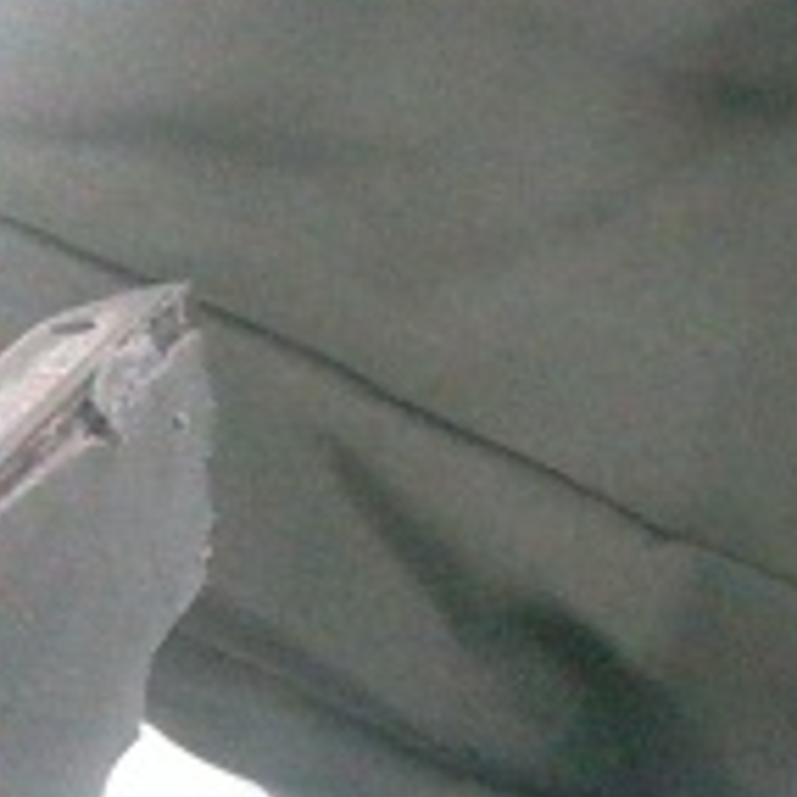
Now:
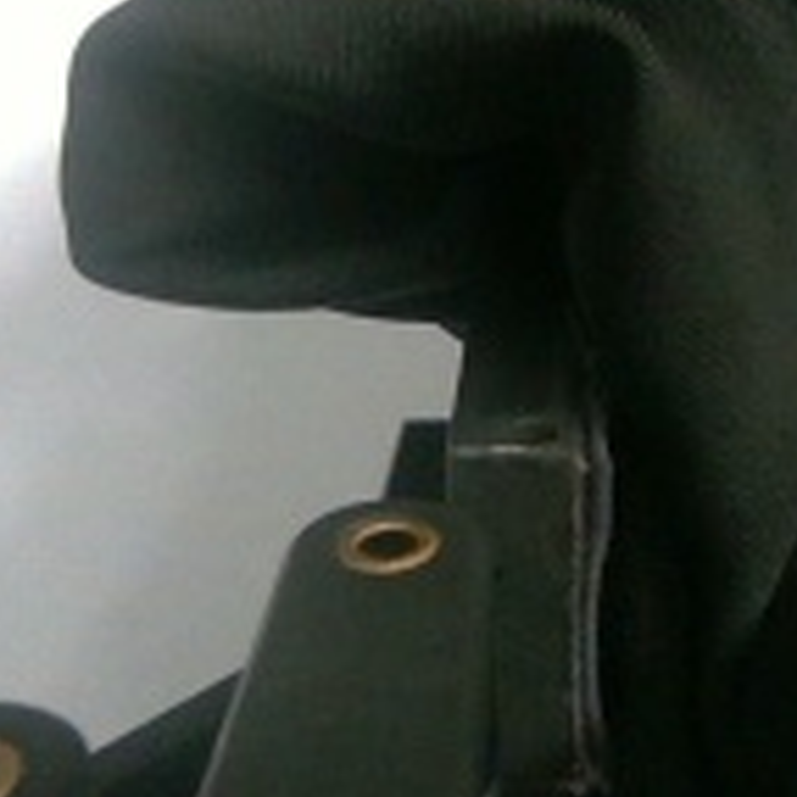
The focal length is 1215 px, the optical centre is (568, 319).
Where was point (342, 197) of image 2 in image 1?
moved
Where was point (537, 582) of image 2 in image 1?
on the gripper
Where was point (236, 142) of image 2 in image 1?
moved
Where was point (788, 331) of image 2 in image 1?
moved
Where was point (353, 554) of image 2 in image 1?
on the gripper
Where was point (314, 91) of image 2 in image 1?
moved
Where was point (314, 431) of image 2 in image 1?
out of view
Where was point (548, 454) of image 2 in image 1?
on the gripper
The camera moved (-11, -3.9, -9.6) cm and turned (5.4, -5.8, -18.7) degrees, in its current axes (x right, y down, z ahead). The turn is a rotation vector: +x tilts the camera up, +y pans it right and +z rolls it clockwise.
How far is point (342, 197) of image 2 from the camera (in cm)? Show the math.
Same point in image 1: it moved, so can't triangulate
Estimated depth ~ 9.7 cm
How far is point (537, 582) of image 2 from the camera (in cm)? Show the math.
Same point in image 1: it moves with the camera, so can't triangulate
Estimated depth ~ 8.2 cm
